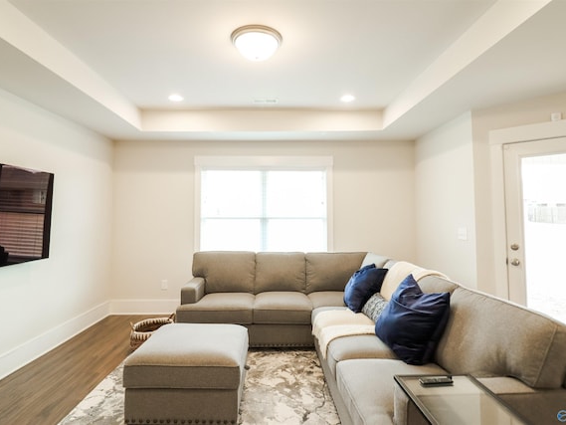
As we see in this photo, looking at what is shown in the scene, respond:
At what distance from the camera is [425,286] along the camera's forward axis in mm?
2065

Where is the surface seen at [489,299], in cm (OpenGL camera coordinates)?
(111, -46, -156)

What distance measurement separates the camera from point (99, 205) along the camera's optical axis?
12.6 ft

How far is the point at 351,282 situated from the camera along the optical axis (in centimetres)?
289

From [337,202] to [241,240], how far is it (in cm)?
153

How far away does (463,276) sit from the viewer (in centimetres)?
318

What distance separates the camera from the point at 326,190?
4231mm

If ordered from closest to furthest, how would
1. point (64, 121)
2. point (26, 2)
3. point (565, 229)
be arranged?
point (26, 2), point (565, 229), point (64, 121)

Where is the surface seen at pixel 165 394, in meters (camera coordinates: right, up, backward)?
(-0.72, -1.12, -1.76)

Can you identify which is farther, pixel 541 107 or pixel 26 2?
pixel 541 107

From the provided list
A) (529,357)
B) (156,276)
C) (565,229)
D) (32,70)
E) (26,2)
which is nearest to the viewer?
(529,357)

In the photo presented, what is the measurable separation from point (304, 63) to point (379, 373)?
2453 millimetres

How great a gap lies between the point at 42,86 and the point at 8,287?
1.76 m

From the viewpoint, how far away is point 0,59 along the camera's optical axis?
77.9 inches

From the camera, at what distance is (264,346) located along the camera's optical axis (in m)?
2.92

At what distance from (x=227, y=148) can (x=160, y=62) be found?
173 centimetres

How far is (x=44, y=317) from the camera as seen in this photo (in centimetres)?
289

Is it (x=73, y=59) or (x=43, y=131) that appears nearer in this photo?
(x=73, y=59)

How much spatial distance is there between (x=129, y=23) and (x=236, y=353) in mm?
2397

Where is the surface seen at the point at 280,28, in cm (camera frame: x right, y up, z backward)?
(-2, 134, -210)

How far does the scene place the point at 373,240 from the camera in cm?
424

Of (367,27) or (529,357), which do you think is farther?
(367,27)

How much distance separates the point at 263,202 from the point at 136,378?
9.36ft
